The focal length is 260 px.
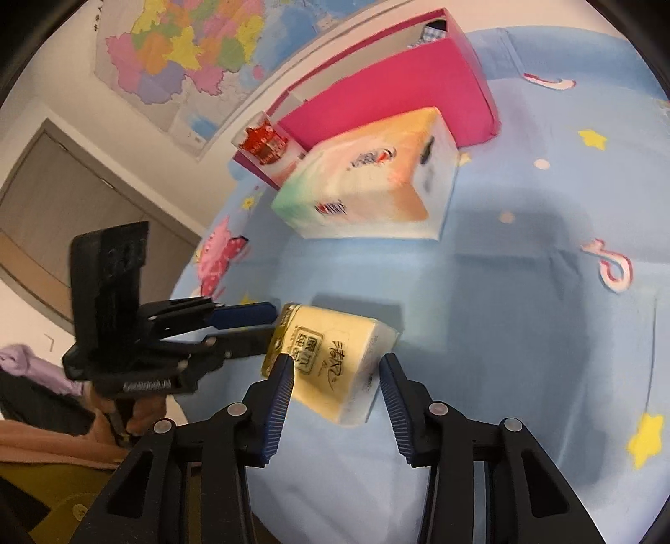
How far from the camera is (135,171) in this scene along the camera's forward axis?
97.1cm

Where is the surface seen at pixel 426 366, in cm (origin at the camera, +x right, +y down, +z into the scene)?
(4.4, 3.6, 11.7)

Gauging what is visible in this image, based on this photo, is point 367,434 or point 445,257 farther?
point 445,257

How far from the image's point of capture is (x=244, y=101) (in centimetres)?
42.4

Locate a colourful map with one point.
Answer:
(189, 46)

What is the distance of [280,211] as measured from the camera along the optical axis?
0.198m

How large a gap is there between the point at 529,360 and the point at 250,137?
9.79 inches

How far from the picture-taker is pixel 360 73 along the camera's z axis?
0.134 metres

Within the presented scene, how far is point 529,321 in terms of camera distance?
0.093 metres

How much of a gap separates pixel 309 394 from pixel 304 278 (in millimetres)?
112

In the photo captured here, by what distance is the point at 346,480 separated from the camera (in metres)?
0.109

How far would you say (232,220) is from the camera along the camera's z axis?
447 millimetres

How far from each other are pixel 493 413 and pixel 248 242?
1.105 feet

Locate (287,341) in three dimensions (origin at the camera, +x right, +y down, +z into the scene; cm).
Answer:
(-2.8, 2.7, 14.3)

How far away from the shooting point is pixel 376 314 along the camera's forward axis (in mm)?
151

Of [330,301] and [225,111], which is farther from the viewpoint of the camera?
[225,111]

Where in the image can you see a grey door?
[76, 197]

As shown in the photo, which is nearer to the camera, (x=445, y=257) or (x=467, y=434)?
(x=467, y=434)

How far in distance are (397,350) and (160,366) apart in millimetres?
135
